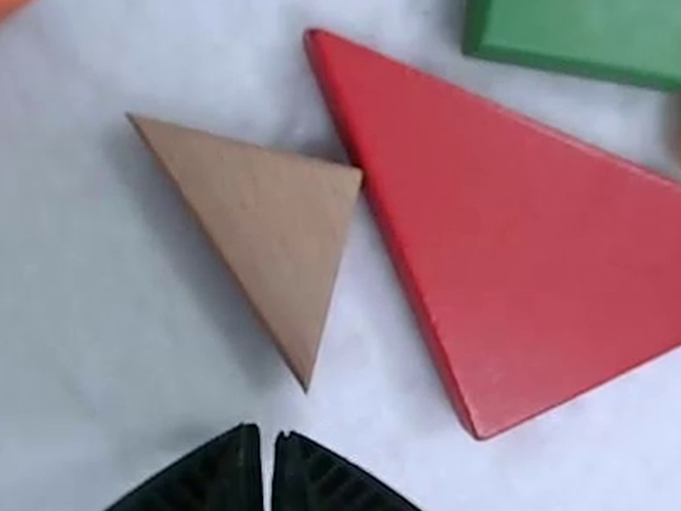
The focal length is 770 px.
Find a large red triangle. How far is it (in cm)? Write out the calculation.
Location: (562, 260)
Edges: (457, 412), (575, 139)
Size in pixels = sqrt((575 - 457)^2 + (412 - 139)^2) = 297 px
Physical size ≈ 4.6 cm
Distance from the camera = focal length * physical size / size in pixels = 770 * 4.6 / 297 = 11.9 cm
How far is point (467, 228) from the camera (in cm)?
11.8
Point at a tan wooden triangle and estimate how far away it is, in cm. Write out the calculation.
Location: (257, 221)
Edges: (217, 253), (351, 166)
Size in pixels = sqrt((351 - 217)^2 + (253 - 166)^2) = 160 px
Physical size ≈ 2.3 cm
Distance from the camera = focal length * physical size / size in pixels = 770 * 2.3 / 160 = 11.1 cm
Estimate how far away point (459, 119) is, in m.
0.114
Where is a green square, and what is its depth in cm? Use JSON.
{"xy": [595, 5], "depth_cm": 10.9}
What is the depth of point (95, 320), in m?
0.123
